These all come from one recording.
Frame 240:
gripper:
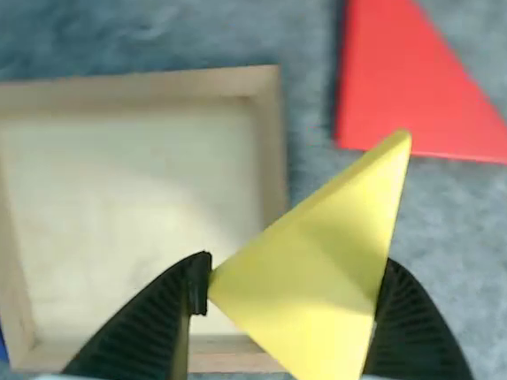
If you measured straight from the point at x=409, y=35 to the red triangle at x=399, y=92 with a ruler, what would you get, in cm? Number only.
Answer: 1.9
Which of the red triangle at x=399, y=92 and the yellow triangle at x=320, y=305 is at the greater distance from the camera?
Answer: red triangle
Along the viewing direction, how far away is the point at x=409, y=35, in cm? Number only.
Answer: 13.5
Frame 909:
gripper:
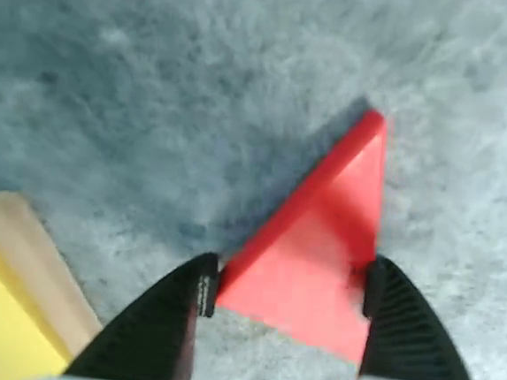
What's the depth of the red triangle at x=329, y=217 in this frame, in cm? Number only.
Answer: 10.2
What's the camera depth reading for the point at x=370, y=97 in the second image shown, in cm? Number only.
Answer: 9.4
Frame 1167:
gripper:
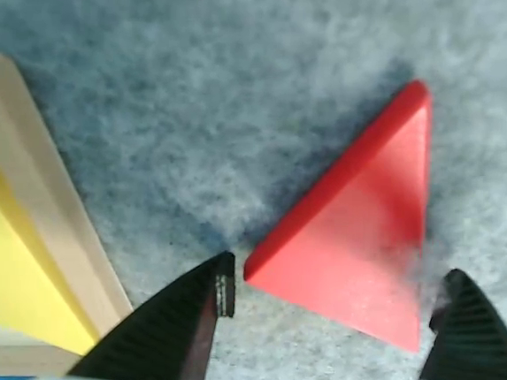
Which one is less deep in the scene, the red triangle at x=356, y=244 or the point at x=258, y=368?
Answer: red triangle at x=356, y=244
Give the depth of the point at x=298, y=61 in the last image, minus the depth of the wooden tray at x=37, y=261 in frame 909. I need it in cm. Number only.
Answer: -3.8
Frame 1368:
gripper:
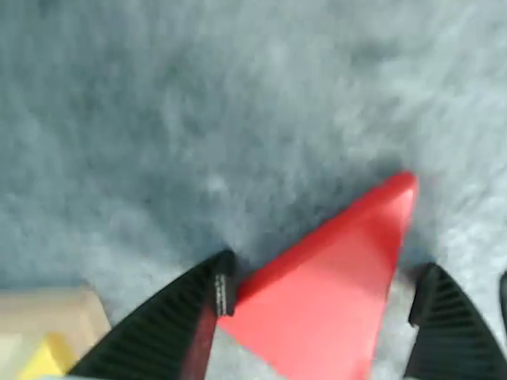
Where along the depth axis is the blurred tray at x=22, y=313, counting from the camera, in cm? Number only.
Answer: 11.9
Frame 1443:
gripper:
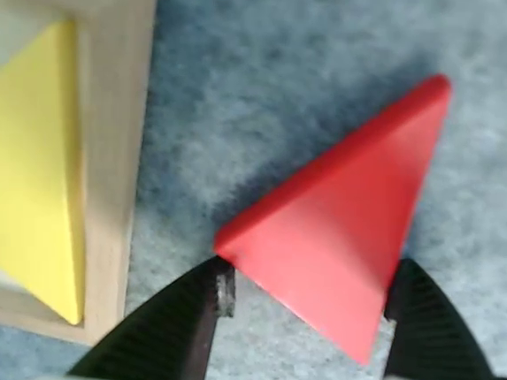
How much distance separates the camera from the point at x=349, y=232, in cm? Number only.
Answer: 9.9
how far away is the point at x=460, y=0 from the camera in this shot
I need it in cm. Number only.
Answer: 7.4
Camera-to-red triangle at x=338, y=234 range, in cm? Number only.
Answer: 10.0
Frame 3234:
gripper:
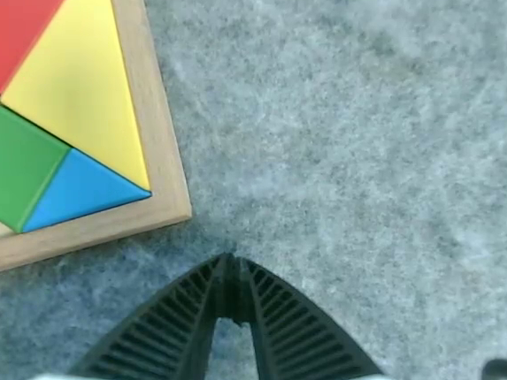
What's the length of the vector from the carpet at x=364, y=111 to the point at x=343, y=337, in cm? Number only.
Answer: 7.8
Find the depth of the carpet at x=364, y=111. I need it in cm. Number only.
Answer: 13.5
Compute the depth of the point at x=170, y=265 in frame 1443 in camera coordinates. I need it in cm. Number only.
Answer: 12.4
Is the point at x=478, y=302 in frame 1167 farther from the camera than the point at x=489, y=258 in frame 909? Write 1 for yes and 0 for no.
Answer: 0
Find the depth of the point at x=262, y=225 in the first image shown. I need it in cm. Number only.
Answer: 15.3
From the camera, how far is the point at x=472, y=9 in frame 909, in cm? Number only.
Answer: 8.3
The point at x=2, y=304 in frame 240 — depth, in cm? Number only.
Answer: 16.7
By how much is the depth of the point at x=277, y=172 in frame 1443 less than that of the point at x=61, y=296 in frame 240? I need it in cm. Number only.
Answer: 7.1
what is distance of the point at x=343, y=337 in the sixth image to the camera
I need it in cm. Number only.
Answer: 8.9
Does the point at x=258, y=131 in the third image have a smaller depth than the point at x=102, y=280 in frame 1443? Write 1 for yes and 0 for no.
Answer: 1
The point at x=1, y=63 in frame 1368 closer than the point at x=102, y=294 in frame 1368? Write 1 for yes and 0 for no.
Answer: 1
